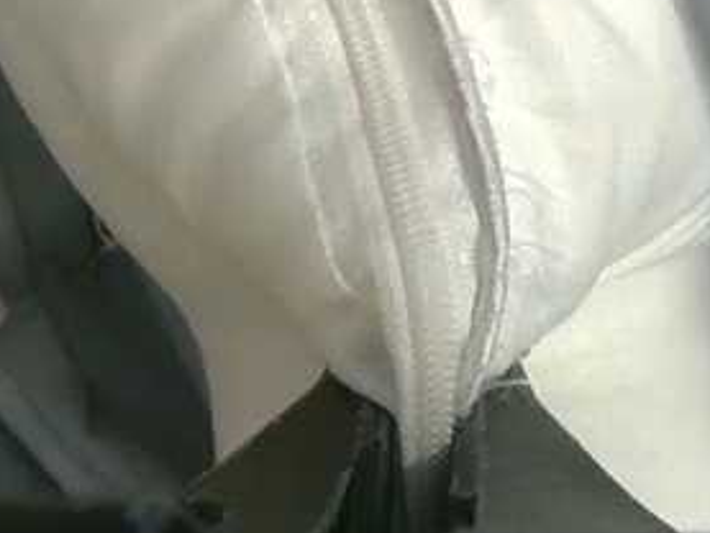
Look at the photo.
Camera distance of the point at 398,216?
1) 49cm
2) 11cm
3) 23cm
2
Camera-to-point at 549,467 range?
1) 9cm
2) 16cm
1
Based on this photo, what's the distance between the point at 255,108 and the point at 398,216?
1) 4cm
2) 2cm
2
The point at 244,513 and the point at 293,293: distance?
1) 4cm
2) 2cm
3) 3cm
1
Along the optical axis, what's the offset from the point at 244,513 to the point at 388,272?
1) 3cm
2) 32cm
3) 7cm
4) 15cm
1
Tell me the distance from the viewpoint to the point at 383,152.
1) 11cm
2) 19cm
1
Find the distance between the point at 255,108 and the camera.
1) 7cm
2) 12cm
2
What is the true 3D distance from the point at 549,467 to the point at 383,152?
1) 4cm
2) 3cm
1
